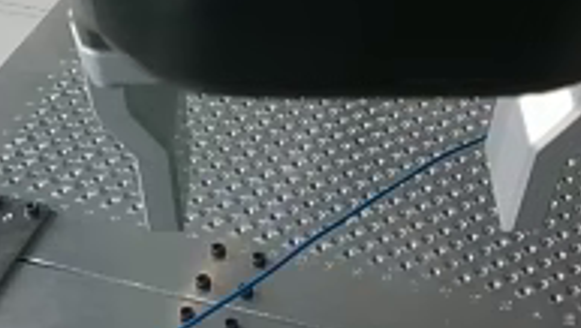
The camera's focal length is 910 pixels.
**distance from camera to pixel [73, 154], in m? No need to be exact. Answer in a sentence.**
Pixel [73, 154] is at a depth of 0.71 m.

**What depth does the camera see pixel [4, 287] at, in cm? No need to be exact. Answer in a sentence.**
The range from the camera to pixel [4, 287] is 61 cm.

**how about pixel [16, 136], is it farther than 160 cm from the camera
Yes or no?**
no

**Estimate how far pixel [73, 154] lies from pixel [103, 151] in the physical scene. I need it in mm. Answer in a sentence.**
distance from pixel [103, 151] to pixel [73, 154] is roughly 23 mm

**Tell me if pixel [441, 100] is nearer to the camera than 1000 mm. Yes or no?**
yes

